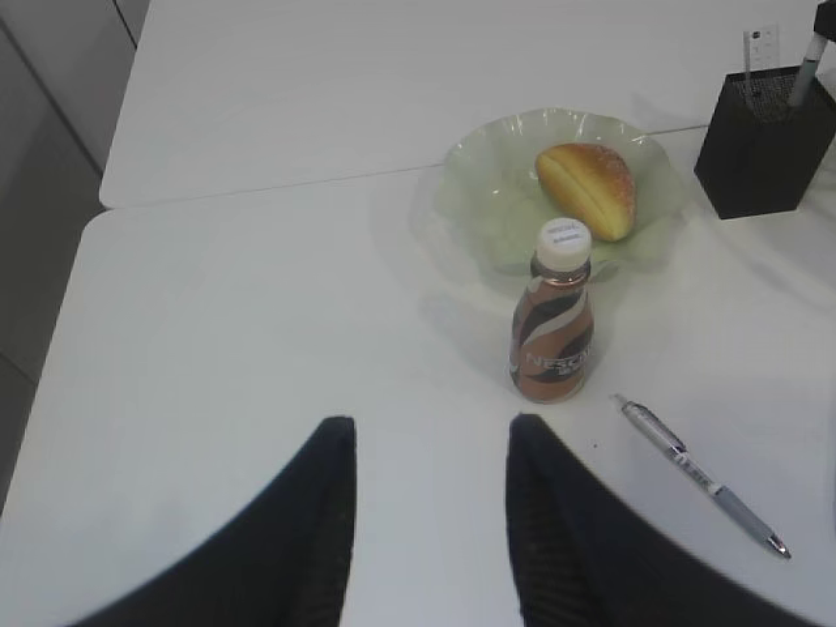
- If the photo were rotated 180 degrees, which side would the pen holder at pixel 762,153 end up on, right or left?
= left
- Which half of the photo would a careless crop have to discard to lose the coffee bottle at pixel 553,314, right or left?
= right
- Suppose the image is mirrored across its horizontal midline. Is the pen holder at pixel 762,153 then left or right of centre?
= right
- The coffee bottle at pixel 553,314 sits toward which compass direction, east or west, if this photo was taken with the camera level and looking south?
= west
